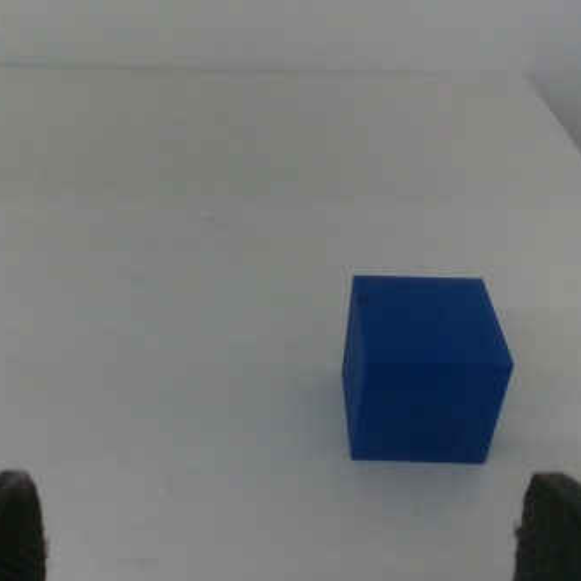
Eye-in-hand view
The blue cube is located seventeen centimetres from the end effector's fingertips.
